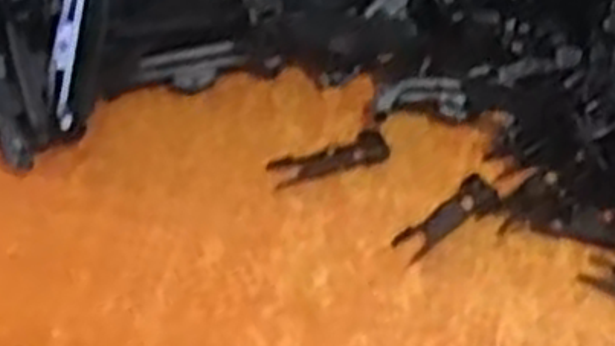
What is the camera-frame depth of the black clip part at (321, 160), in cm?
49.1
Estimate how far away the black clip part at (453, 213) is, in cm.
47.8
